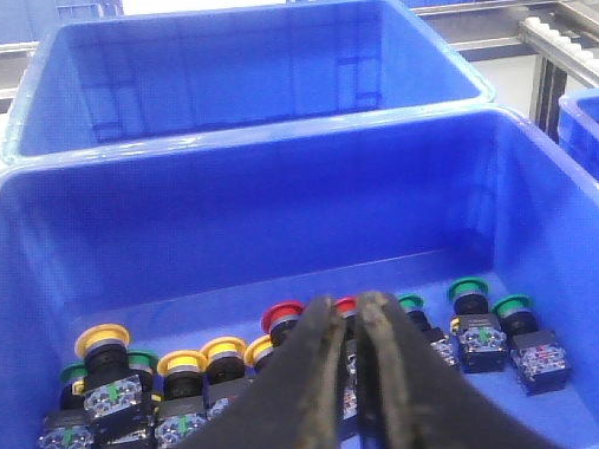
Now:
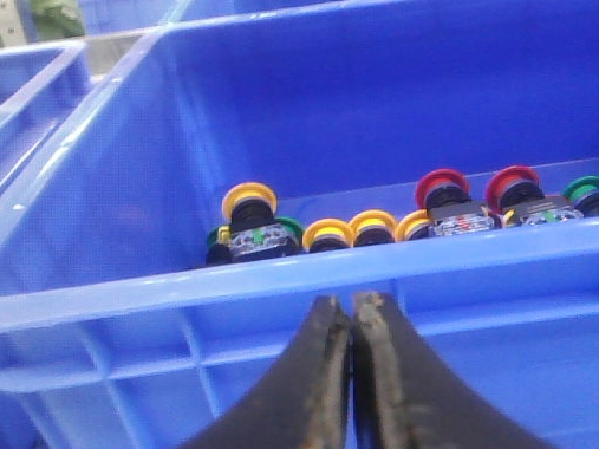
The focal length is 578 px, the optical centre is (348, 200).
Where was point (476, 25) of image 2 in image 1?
[314, 161]
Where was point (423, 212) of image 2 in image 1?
[270, 337]
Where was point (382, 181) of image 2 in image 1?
[233, 283]
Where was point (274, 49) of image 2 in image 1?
[124, 184]
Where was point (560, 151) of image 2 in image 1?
[388, 250]
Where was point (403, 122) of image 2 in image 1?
[251, 236]
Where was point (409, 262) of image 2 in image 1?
out of view
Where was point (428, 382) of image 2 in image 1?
on the gripper
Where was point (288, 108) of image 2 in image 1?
[140, 231]
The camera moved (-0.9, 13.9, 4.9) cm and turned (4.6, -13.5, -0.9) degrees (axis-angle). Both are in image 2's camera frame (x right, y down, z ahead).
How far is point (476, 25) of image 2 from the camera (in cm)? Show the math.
Same point in image 1: (314, 161)
Lens distortion: small
Corrected for the turn = (314, 161) rotated by (-4.6, 13.5, 0.9) degrees = (452, 208)
Shift in y = 208 - 25 = 183 px
Pixels from centre = 208 - 200 = 8 px
Depth = (focal length * move down - pixels from centre * move ahead) / shift = (578 * 13.9 - 8 * 4.9) / 183 = (8034.2 - 39.2) / 183 = 7995 / 183 = 43.7 cm
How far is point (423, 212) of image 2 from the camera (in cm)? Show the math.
Same point in image 1: (270, 337)
Lens distortion: small
Corrected for the turn = (270, 337) rotated by (-4.6, 13.5, 0.9) degrees = (404, 386)
Shift in y = 386 - 212 = 174 px
Pixels from centre = 386 - 200 = 186 px
Depth = (focal length * move down - pixels from centre * move ahead) / shift = (578 * 13.9 - 186 * 4.9) / 174 = (8034.2 - 911.4) / 174 = 7122.8 / 174 = 40.9 cm
